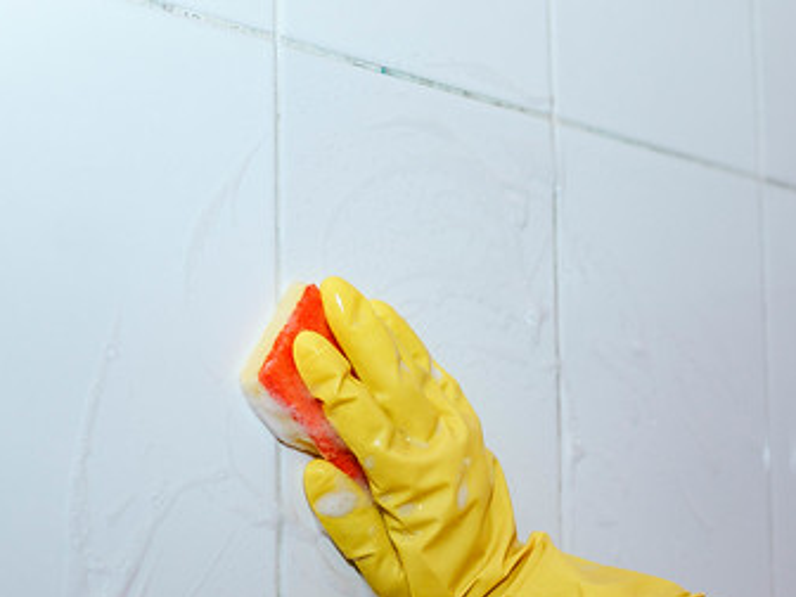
Q: The sponge at pixel [287, 384] — depth?
A: That's 657 mm.
Q: Which has the lower depth value, the surface at [588, 188] or the surface at [204, 387]?
A: The nearer one is the surface at [204, 387].
Q: How far does the yellow rubber glove at pixel [465, 529] lie from the point of view of this shot?
A: Maybe 667 mm.
Q: Guess how far the surface at [292, 176] is from the lens.
A: Approximately 689 mm.
